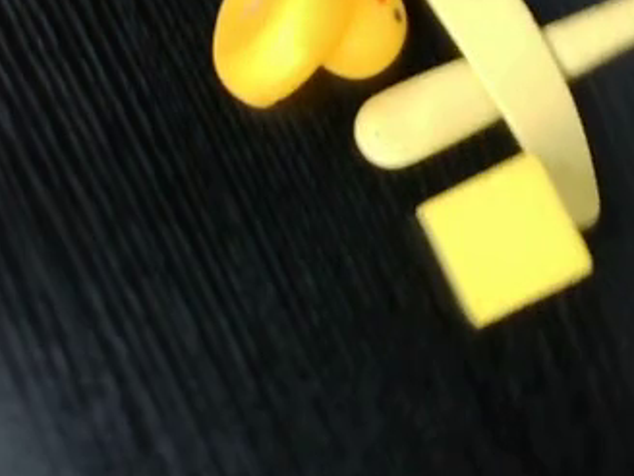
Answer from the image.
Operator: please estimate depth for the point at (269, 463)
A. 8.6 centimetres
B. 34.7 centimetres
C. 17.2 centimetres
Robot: B.
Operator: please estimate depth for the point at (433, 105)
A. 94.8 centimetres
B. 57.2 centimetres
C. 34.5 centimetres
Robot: C.
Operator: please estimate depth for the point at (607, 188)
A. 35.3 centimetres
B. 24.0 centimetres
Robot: A.
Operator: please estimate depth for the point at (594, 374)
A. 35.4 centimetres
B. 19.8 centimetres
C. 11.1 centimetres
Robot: A.
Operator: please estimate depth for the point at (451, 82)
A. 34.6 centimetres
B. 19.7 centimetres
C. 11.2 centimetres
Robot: A.
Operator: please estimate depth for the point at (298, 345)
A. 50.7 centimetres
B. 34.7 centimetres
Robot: B.
